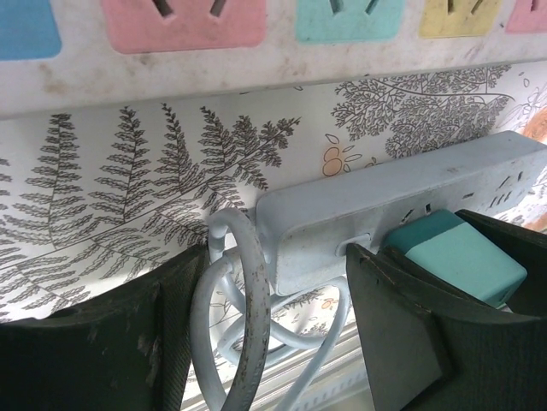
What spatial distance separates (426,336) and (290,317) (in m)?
0.16

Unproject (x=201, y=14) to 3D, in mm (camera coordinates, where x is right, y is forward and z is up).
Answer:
(-14, 69, 40)

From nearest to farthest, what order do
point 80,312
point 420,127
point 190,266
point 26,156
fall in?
1. point 80,312
2. point 26,156
3. point 190,266
4. point 420,127

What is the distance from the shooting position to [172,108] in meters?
0.11

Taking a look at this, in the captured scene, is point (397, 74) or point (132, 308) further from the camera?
point (397, 74)

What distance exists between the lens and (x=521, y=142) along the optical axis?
0.19 metres

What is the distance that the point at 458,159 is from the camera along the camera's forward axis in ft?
0.56

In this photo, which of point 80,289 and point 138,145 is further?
point 80,289

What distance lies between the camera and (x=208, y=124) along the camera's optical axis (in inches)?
4.61

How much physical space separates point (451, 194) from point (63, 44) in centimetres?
16.4

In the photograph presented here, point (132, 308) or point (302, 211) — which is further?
point (302, 211)

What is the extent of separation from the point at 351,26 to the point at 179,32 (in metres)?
0.04

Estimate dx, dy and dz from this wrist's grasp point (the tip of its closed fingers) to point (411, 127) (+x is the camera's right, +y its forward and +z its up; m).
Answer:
(0.070, 0.019, 0.059)

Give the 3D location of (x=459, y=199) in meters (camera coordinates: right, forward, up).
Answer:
(0.096, 0.169, 0.004)

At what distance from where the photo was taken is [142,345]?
0.08m

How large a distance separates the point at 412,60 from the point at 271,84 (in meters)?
0.05

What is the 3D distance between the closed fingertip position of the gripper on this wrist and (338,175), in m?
0.05

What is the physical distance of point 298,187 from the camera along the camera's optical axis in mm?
150

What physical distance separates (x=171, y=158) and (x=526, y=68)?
199mm

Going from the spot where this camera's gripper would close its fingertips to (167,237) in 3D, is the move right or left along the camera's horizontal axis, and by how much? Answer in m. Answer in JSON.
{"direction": "left", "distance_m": 0.043}

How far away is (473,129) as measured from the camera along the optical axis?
0.642 feet

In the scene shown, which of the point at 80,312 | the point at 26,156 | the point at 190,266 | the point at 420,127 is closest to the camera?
the point at 80,312

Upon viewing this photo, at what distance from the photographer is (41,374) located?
5.0 cm

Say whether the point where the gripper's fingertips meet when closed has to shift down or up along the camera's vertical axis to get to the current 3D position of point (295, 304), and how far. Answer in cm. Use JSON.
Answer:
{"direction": "down", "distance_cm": 4.5}

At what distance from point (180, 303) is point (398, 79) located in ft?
0.42

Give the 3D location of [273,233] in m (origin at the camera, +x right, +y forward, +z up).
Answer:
(0.001, 0.133, -0.011)

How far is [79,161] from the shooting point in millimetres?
104
